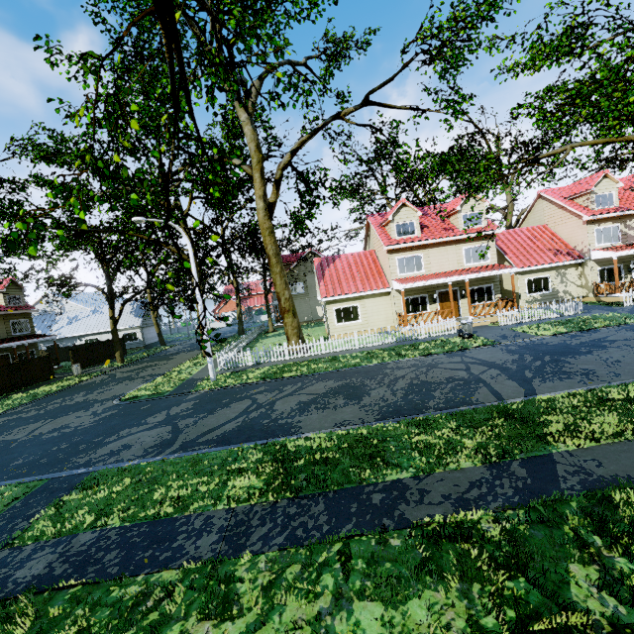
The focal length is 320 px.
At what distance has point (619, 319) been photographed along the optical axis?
55.4 ft

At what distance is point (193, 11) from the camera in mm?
20594

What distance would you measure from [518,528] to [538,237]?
1112 inches

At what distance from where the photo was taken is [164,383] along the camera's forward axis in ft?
60.3

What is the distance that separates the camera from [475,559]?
4160 millimetres

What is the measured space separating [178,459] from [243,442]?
5.71ft

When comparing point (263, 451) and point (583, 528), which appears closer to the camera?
point (583, 528)

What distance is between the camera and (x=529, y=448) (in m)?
6.57

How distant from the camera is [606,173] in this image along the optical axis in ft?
75.8

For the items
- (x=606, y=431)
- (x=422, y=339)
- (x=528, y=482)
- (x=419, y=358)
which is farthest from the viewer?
(x=422, y=339)

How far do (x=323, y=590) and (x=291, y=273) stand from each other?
38.5 meters

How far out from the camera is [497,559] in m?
3.96

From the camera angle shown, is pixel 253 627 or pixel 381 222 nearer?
pixel 253 627

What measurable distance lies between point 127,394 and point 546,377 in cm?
1908

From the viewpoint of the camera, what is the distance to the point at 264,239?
67.7ft

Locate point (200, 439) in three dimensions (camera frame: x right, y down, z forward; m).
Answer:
(-3.61, 3.80, 9.84)

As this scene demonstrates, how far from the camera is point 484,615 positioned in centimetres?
343

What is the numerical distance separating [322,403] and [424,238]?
1623cm

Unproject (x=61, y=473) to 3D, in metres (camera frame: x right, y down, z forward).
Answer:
(-7.18, 4.39, 8.92)

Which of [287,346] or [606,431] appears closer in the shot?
[606,431]

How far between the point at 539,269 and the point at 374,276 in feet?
41.9

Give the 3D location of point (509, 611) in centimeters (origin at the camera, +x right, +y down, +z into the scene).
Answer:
(210, 321, 345)

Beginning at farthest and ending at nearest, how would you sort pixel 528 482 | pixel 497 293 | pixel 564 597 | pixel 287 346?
pixel 497 293 → pixel 287 346 → pixel 528 482 → pixel 564 597
